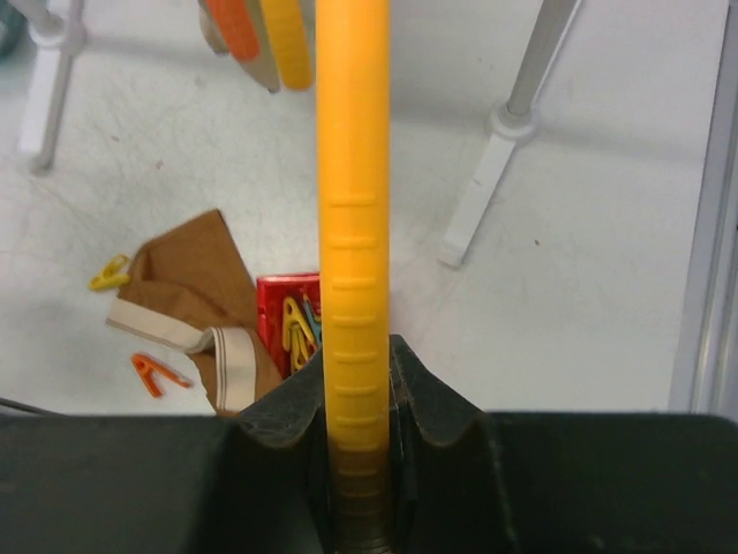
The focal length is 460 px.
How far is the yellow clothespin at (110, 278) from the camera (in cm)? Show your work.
Physical size ≈ 5.1 cm
Edge pixels: (98, 291), (129, 260)
Apparent size = √((129 - 98)² + (291 - 260)²) = 44 px
Depth = focal length · physical size / apparent size = 460 · 5.1 / 44 = 53.3 cm
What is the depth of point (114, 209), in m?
0.565
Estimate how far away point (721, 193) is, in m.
0.518
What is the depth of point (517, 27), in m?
0.554
